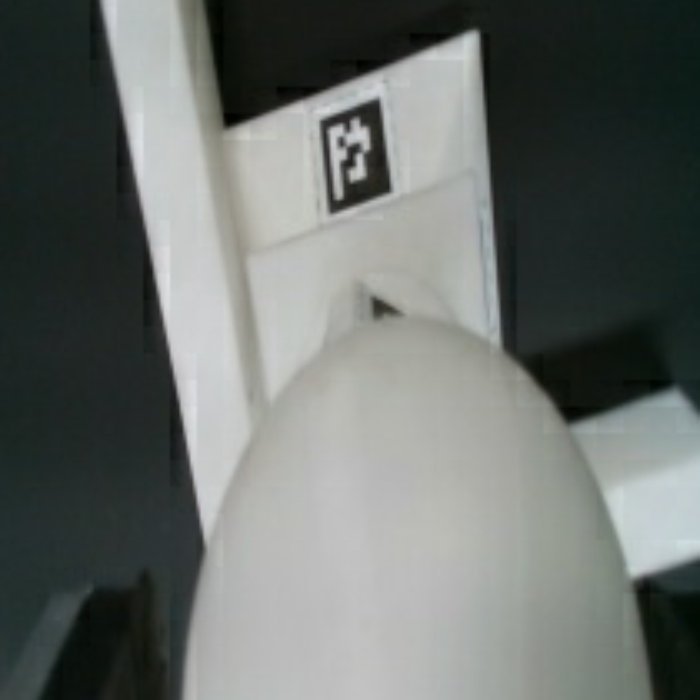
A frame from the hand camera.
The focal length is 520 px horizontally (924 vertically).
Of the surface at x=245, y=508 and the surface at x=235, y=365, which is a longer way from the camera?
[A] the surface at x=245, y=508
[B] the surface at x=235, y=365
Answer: B
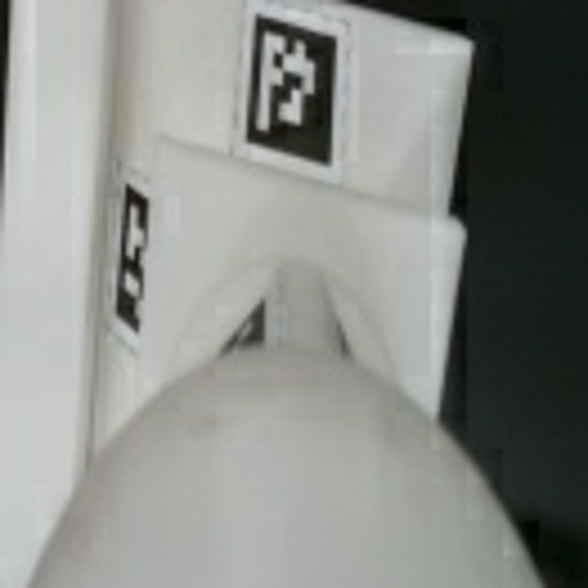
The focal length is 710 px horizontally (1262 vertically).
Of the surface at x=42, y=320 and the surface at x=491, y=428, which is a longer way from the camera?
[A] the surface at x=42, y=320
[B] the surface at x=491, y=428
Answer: B
